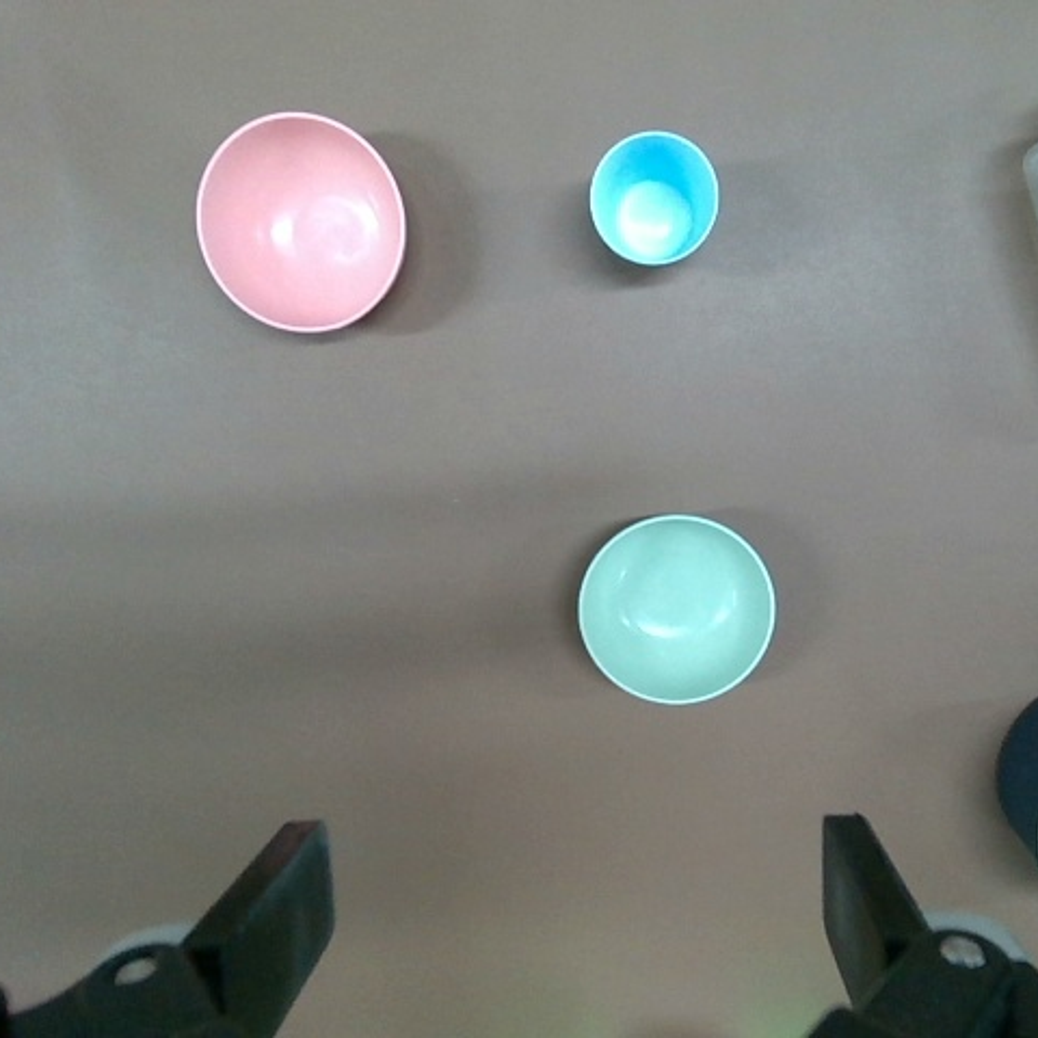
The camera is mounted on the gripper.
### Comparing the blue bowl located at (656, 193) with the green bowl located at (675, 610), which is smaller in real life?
blue bowl

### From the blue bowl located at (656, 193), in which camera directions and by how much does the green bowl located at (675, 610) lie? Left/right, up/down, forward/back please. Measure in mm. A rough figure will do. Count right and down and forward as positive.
(16, 287, 66)

